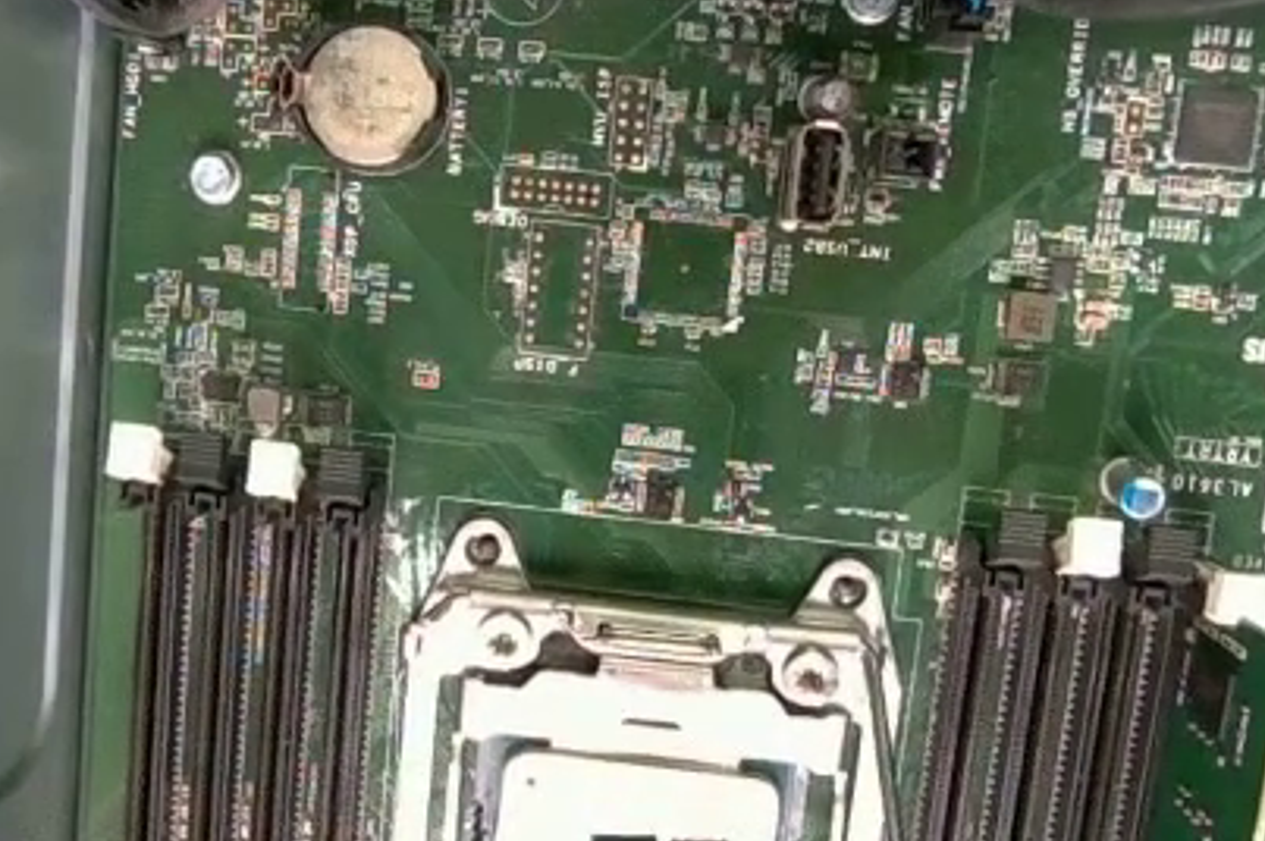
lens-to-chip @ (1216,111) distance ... 0.18 meters
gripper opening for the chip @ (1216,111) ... 0.01 meters
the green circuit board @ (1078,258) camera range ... 0.18 meters
